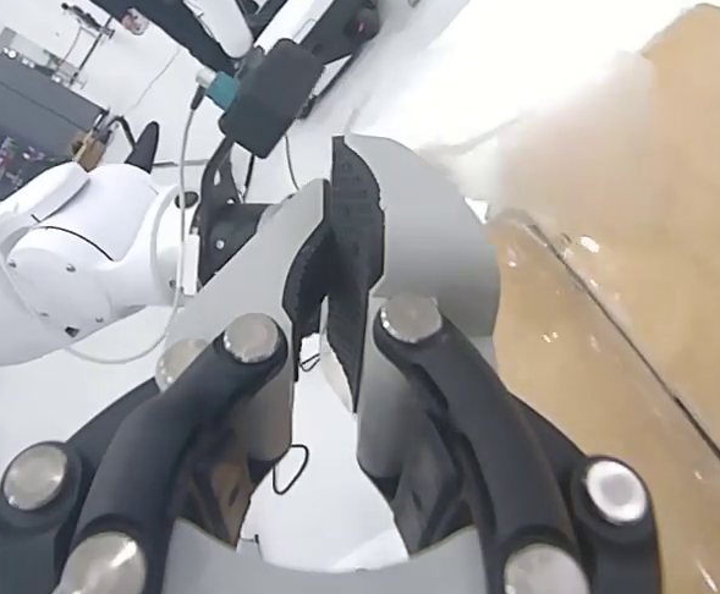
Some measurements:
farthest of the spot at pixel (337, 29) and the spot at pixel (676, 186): the spot at pixel (337, 29)
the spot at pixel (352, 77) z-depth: 2.1 m
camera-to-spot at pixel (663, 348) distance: 0.2 m
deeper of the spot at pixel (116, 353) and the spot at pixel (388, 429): the spot at pixel (116, 353)
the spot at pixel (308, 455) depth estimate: 1.6 m
